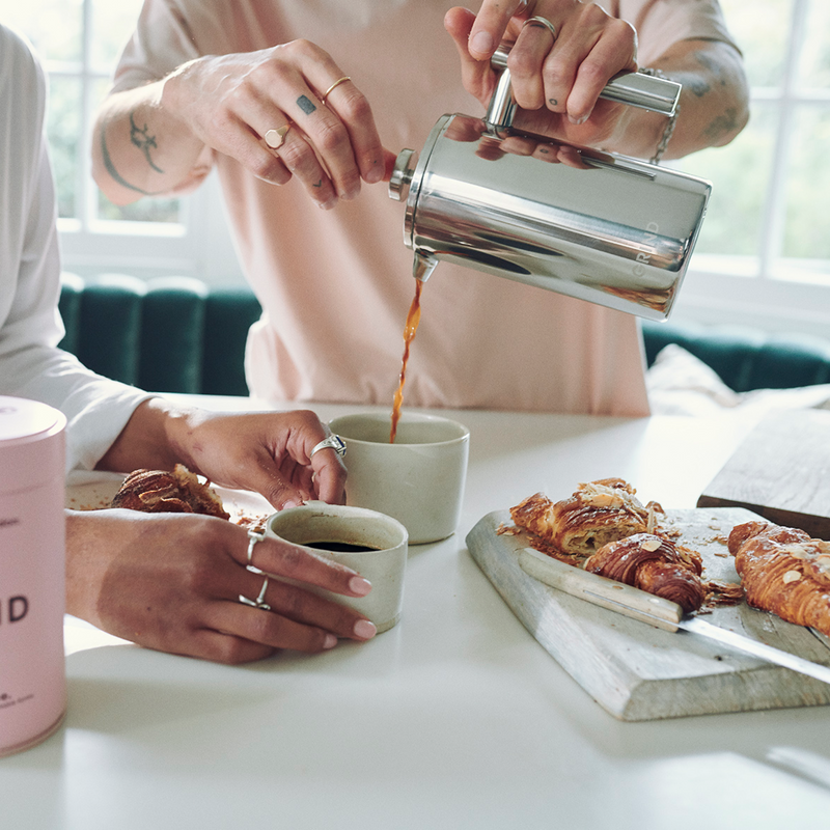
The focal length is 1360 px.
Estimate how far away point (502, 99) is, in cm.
88.8
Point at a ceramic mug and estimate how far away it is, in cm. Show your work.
Pixel: (407, 469)
Endpoints: (340, 416), (460, 513)
Apparent size = √((460 - 340)² + (513 - 416)²) = 154 px
Physical size ≈ 10.2 cm
Depth = focal length × physical size / apparent size = 1360 × 10.2 / 154 = 90.1 cm
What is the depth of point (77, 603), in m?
0.754
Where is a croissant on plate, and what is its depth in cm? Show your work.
Pixel: (586, 517)
Endpoints: (515, 523), (661, 509)
Apparent size = √((661 - 515)² + (523 - 509)²) = 147 px
Physical size ≈ 9.4 cm
Depth = focal length × physical size / apparent size = 1360 × 9.4 / 147 = 87.0 cm
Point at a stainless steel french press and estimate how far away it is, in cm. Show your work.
Pixel: (551, 204)
Endpoints: (392, 176), (697, 232)
Apparent size = √((697 - 392)² + (232 - 176)²) = 310 px
Physical size ≈ 19.6 cm
Depth = focal length × physical size / apparent size = 1360 × 19.6 / 310 = 86.0 cm
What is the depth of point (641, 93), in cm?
88.2
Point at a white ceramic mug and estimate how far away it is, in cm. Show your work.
Pixel: (340, 549)
Endpoints: (289, 507), (403, 595)
Apparent size = √((403 - 289)² + (595 - 507)²) = 144 px
Physical size ≈ 8.4 cm
Depth = focal length × physical size / apparent size = 1360 × 8.4 / 144 = 79.3 cm
